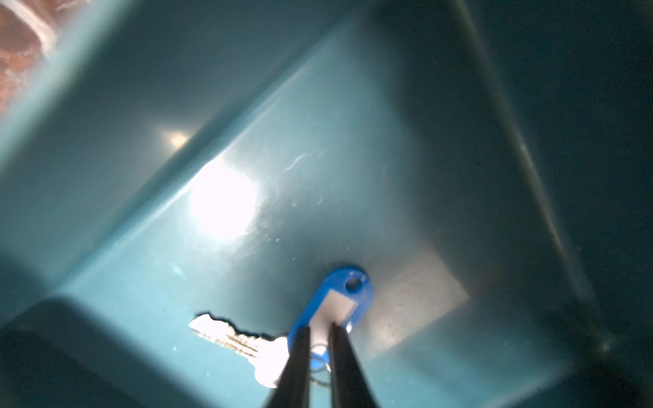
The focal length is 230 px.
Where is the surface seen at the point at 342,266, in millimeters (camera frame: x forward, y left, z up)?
(90, -9, -22)

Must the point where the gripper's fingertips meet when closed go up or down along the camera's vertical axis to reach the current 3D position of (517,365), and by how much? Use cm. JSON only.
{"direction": "down", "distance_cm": 2.0}

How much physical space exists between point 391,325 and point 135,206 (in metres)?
0.109

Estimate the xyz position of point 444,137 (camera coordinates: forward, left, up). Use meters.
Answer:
(0.079, -0.044, 0.022)

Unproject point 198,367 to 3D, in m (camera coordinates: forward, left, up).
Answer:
(0.100, 0.052, -0.066)

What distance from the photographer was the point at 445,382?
0.356ft

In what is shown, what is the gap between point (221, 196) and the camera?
0.264ft

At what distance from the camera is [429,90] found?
7.5 centimetres

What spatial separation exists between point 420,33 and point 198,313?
0.122 metres

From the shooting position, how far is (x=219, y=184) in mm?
79

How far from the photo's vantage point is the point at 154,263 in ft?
0.283

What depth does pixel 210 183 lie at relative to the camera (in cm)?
7.9

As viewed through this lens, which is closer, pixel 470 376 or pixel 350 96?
pixel 350 96

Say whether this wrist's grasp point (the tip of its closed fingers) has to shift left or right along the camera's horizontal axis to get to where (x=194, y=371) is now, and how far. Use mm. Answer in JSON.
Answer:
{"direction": "left", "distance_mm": 55}

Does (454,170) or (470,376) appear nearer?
(454,170)

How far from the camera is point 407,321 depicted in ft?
0.320

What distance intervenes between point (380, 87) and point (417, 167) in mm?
28

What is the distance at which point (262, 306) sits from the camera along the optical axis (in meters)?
0.093

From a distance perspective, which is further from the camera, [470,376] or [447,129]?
[470,376]

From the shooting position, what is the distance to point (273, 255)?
0.088m

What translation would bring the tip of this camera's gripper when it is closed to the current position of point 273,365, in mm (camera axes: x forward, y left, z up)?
(6, 21, -15)

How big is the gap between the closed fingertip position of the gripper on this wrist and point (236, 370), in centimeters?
4.1

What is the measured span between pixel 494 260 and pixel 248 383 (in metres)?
0.117

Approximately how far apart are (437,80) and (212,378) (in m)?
0.142

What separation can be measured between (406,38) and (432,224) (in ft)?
0.196
